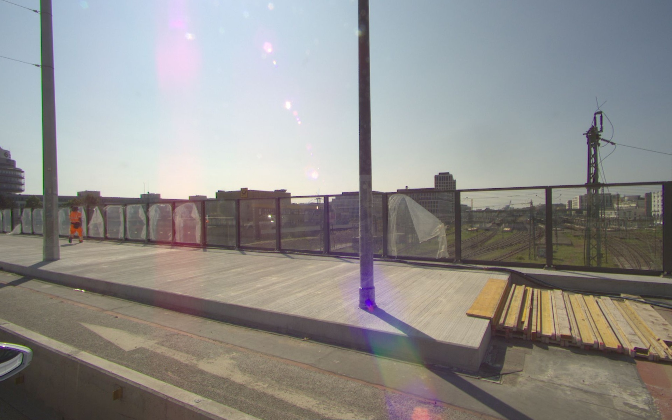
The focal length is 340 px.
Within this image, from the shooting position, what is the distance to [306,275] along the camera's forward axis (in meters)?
7.55

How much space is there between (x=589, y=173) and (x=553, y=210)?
1151 cm

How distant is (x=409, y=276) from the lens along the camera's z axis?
724 centimetres

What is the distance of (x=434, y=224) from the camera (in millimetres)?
9087

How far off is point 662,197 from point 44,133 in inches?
637

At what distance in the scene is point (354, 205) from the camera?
1037 centimetres

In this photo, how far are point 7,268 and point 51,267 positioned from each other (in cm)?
267

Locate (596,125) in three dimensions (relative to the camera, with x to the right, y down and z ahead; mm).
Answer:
(12183, -4082, 16099)

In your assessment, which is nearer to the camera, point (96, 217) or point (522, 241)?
point (522, 241)

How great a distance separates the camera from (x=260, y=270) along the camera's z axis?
27.2 ft

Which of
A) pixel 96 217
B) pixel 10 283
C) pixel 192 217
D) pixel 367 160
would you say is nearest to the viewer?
pixel 367 160

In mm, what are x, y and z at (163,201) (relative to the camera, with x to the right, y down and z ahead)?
(-7796, -663, 15464)

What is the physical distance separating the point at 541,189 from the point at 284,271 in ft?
20.4

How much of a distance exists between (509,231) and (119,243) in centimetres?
1602

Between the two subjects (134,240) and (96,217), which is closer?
(134,240)

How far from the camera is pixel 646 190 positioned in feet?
22.9

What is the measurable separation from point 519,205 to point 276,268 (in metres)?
6.03

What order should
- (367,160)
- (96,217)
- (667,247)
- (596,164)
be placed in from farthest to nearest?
(96,217), (596,164), (667,247), (367,160)

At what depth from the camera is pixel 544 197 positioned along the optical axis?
7827mm

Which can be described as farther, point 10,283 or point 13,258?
point 13,258

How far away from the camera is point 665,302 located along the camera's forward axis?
19.7ft

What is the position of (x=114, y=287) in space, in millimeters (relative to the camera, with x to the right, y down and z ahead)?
(-4710, 1447, 7298)

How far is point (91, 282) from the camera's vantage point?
25.8 feet
